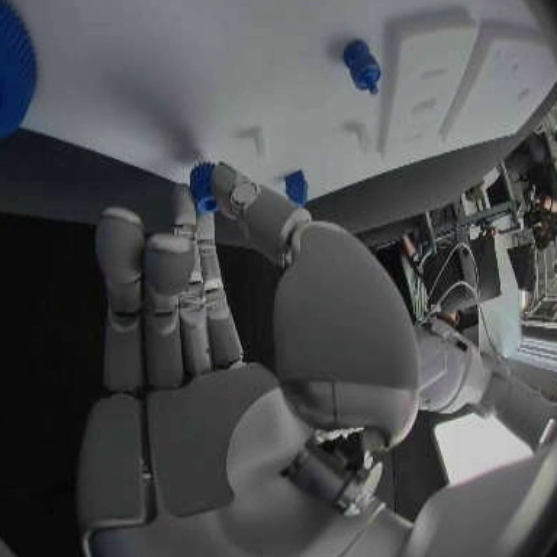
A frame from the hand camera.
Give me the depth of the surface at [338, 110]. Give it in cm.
Maybe 10.5 centimetres.
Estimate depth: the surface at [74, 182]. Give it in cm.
It's about 9.1 centimetres away.
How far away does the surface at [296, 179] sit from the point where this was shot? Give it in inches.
6.6 inches from the camera.
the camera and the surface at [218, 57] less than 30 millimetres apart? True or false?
False
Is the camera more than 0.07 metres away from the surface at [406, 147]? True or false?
True
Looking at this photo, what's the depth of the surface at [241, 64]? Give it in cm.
The camera is 6.5 centimetres from the surface at [241, 64].
